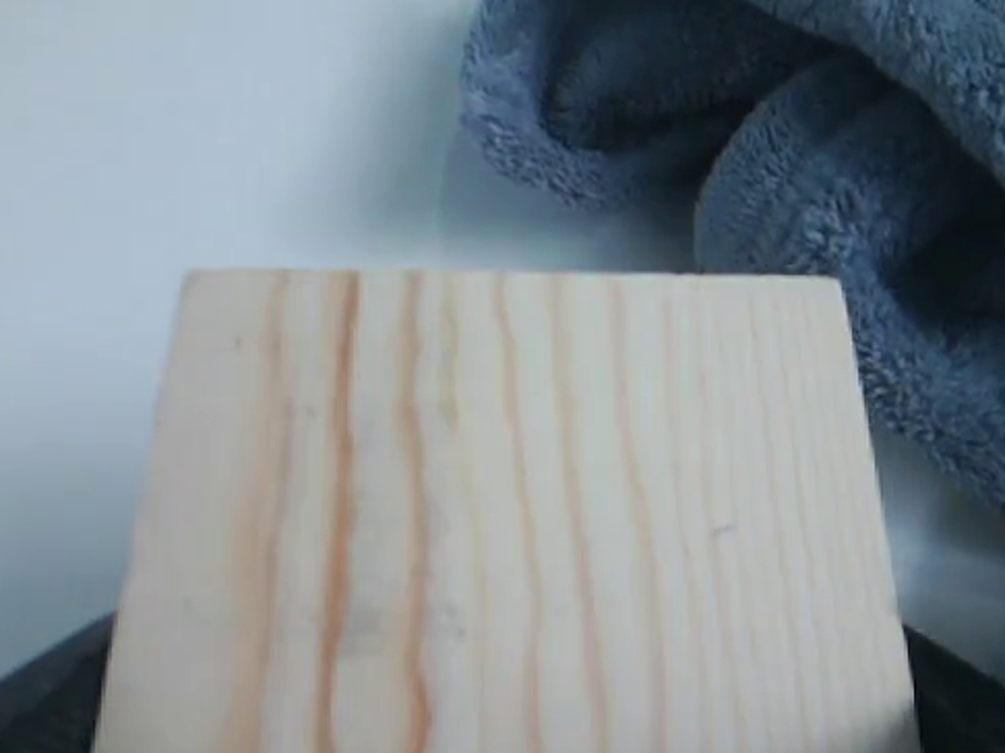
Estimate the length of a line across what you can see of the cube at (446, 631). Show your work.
True span ≈ 7.0 cm
Opposite edges: (114, 631), (900, 631)
Span in pixels = 900 - 114 = 786 px
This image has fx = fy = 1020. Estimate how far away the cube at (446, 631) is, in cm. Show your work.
Depth = focal length · true span / span in pixels = 1020 · 7.0 / 786 = 9.1 cm
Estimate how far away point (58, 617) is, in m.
0.197
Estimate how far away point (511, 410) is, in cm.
9.9
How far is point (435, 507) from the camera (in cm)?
9.5
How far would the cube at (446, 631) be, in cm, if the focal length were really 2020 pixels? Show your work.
Depth = focal length · true span / span in pixels = 2020 · 7.0 / 786 = 18.0 cm
